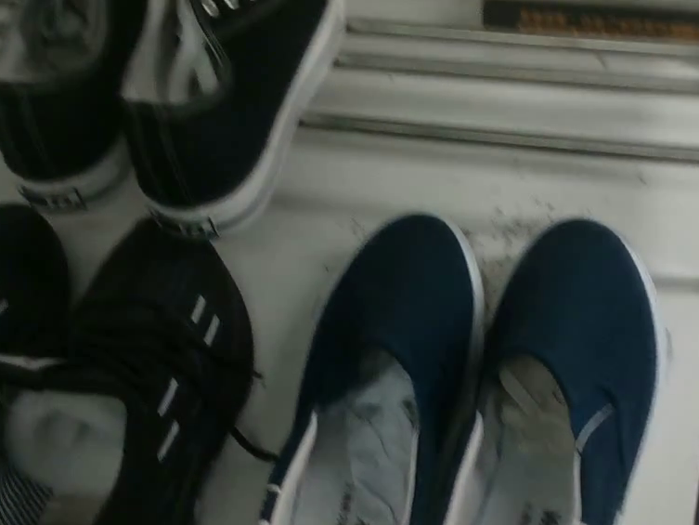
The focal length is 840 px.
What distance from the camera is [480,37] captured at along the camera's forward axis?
1.981 ft

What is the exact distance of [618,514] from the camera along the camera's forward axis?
367mm

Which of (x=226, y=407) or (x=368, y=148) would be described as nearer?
(x=226, y=407)

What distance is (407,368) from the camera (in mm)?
369

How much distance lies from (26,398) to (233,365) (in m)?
0.117

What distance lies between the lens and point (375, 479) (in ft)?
1.289

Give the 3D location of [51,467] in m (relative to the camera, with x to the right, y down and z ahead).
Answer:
(-0.139, 0.096, 0.408)

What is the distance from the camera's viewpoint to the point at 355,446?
0.407 metres

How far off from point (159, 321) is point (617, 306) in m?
0.231

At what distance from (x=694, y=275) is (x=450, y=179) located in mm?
176

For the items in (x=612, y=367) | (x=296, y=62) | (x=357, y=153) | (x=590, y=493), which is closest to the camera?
(x=590, y=493)

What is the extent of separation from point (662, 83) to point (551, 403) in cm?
24.0

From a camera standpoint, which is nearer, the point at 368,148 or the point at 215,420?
the point at 215,420

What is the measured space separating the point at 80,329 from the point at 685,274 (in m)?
0.341

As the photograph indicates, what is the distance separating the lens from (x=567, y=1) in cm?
62.3

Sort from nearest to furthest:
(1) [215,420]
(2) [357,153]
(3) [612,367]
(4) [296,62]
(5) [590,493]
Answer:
(5) [590,493], (3) [612,367], (1) [215,420], (4) [296,62], (2) [357,153]

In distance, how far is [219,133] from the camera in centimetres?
43.9

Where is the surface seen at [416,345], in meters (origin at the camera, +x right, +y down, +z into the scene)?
(0.031, 0.038, 0.385)

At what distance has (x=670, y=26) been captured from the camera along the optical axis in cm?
61.0

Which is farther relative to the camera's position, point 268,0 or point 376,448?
point 268,0

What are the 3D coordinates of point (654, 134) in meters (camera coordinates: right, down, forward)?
(0.218, -0.092, 0.588)

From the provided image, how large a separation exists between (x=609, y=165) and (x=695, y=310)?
0.136 metres

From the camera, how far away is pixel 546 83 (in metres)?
0.608
